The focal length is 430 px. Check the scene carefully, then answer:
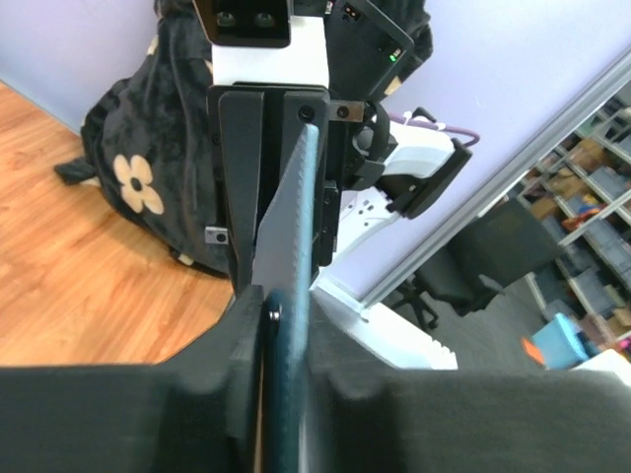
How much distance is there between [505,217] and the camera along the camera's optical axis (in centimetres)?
273.7

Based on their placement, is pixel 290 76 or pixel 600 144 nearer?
pixel 290 76

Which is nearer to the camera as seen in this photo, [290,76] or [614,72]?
[290,76]

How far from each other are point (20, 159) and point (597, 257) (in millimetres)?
5351

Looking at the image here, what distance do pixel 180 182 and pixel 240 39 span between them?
1.588ft

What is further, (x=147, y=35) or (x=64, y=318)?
(x=147, y=35)

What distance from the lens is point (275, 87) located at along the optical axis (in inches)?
7.92

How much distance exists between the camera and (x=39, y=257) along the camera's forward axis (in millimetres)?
579

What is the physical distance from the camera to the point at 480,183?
2.789 ft

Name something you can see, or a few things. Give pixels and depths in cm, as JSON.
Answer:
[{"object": "holder", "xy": [292, 246], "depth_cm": 12.2}]

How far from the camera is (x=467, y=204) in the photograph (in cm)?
86.5

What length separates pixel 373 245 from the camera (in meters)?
0.946

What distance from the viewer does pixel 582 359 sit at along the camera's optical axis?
3644 mm

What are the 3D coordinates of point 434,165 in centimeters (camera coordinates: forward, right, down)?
(52.6, 14.2, -8.6)

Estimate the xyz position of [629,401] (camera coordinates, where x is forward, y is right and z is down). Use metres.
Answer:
(0.034, 0.024, 0.013)

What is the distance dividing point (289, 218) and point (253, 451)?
0.215ft

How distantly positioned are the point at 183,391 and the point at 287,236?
3.57 inches

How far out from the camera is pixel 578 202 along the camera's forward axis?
5.523m
